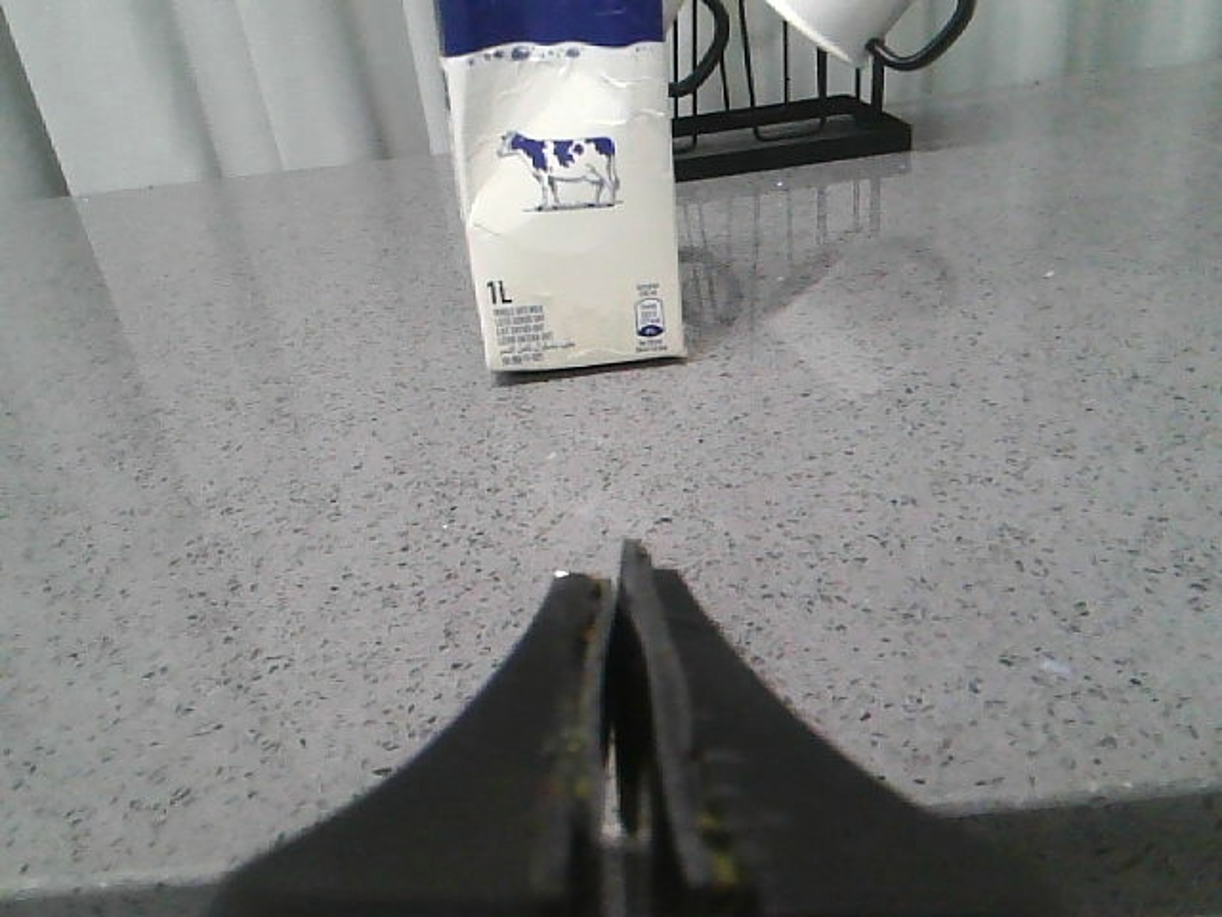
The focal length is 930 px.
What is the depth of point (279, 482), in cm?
30.1
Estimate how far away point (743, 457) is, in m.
0.281
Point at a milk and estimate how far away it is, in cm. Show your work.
Location: (562, 211)
Edge pixels: (456, 188), (673, 178)
Apparent size = √((673 - 456)² + (188 - 178)²) = 217 px
Actual size ≈ 7.3 cm
Depth = focal length · actual size / apparent size = 930 · 7.3 / 217 = 31.3 cm
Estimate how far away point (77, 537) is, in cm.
28.6
